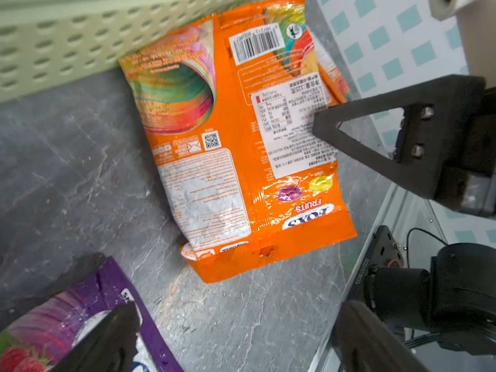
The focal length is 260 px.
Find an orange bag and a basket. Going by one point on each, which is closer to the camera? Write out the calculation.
Orange bag: at (226, 83), depth ~ 18.4 cm
Basket: at (29, 18), depth ~ 10.5 cm
Comparison: 10.5 < 18.4
Closer: basket
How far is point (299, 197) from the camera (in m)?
0.188
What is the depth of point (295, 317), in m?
0.257
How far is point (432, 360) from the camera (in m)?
0.401
